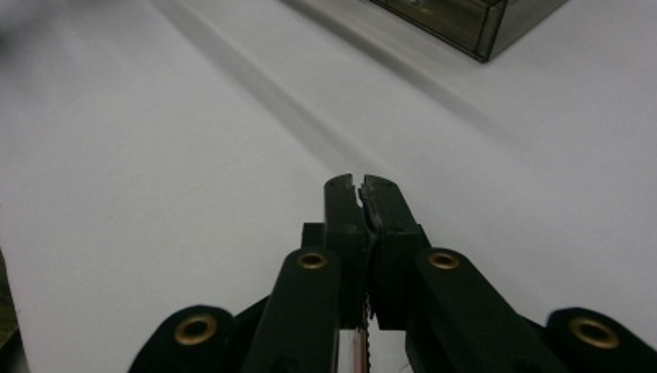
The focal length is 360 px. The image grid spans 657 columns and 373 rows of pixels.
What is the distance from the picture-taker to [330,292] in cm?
6.2

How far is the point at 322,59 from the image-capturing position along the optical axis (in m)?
0.221

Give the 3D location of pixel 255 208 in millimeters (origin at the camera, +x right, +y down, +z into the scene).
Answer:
(-35, 11, 173)

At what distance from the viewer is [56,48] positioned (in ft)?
0.864

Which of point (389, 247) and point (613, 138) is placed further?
point (613, 138)

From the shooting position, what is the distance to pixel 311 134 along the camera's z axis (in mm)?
192

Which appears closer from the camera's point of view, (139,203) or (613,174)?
(613,174)

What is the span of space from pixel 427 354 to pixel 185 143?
174mm

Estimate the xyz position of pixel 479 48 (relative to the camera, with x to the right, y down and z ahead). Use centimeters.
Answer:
(8.5, -7.8, 19.8)

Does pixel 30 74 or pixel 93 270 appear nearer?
pixel 93 270

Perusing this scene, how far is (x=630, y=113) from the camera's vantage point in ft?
0.571

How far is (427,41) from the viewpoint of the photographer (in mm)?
218

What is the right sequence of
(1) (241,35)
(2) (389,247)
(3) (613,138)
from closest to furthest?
1. (2) (389,247)
2. (3) (613,138)
3. (1) (241,35)

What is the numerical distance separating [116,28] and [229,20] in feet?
0.298

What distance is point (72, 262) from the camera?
0.170m

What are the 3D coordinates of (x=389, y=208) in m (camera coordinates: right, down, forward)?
(0.015, 0.005, 0.087)

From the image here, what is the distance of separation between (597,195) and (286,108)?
0.517 feet

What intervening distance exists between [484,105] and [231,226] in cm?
14.4

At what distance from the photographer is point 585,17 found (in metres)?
0.212

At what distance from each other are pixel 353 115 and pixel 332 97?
0.062 ft

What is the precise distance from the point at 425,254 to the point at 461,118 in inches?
5.15

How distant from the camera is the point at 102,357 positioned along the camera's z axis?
0.146 meters

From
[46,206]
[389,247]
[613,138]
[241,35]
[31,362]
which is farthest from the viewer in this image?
[241,35]
